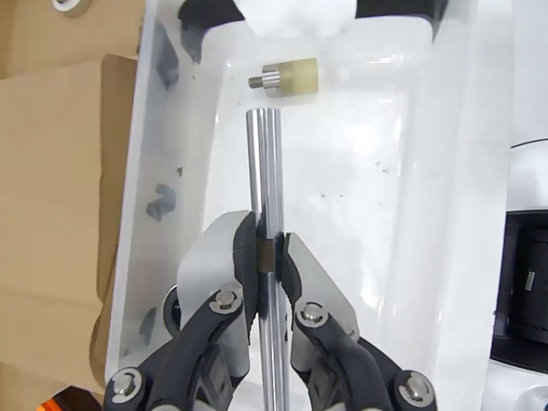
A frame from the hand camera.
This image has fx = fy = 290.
> If I'm looking through this camera, how far away is the small cream-and-metal cylinder, in inches?
9
> For this image, determine the depth of the polished steel rod. In inches, please.
5
